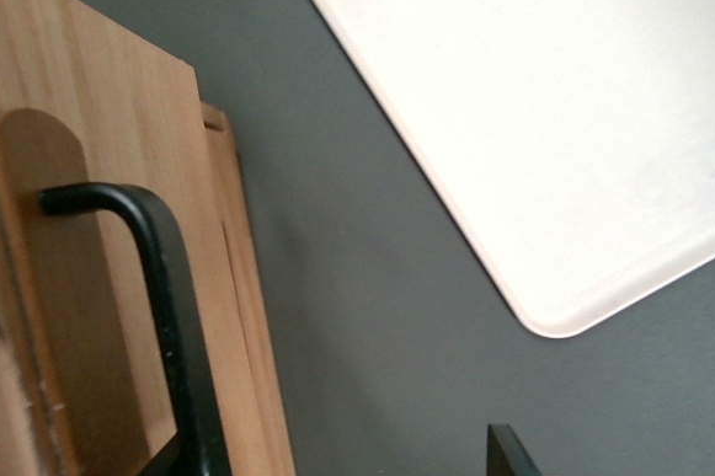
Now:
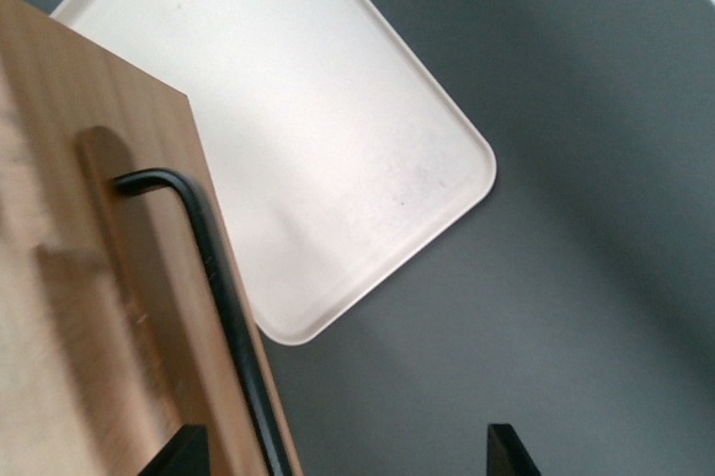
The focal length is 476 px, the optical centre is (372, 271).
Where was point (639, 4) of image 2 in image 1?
out of view
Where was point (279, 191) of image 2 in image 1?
[566, 151]
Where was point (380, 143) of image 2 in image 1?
[710, 104]
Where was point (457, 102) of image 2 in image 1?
out of view
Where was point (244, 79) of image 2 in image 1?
[546, 7]
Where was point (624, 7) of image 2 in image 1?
out of view
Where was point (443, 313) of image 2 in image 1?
out of view
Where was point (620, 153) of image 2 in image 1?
out of view
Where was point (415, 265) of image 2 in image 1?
out of view
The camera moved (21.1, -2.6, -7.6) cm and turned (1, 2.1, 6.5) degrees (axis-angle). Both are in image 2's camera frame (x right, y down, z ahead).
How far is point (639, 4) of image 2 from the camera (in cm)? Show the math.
Match in image 1: out of view, so can't triangulate
Depth ≈ 39.2 cm
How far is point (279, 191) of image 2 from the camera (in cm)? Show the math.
Match in image 1: (566, 151)
Lens distortion: small
Without the rotation = (566, 151) rotated by (-1, -2.1, -6.5) degrees = (531, 142)
Shift in x = 531 − 279 = 252 px
Pixels from centre = 531 − 372 = 159 px
Depth = (focal length × move right − pixels from centre × move ahead) ÷ shift = (476 × 21.1 − 159 × (-7.6)) ÷ 252 = (10043.6 − (-1208.4)) ÷ 252 = 11252 ÷ 252 = 44.7 cm
